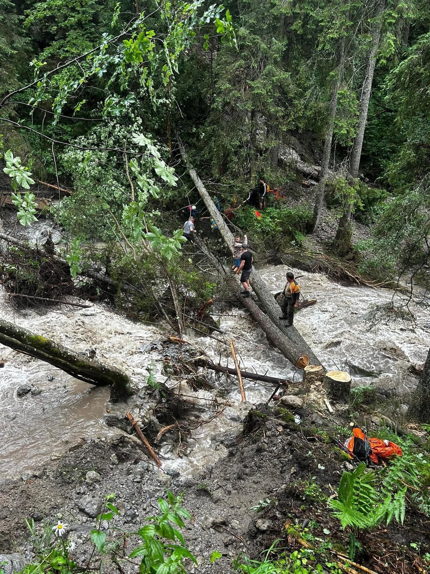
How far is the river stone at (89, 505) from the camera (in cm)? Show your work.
Edges: (77, 505), (102, 505)
Actual size ≈ 29.3 cm
Apparent size = 102 - 77 = 25 px
Focal length ≈ 350 px
Depth = focal length * actual size / apparent size = 350 * 29.3 / 25 = 410.2 cm
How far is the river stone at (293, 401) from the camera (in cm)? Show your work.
Edges: (280, 399), (303, 405)
Actual size ≈ 40.6 cm
Apparent size = sqrt((303 - 280)^2 + (405 - 399)^2) = 24 px
Depth = focal length * actual size / apparent size = 350 * 40.6 / 24 = 592.1 cm
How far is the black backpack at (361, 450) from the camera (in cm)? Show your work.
Edges: (355, 436), (368, 464)
Actual size ≈ 38.0 cm
Apparent size = sqrt((368 - 355)^2 + (464 - 436)^2) = 31 px
Depth = focal length * actual size / apparent size = 350 * 38.0 / 31 = 429.0 cm
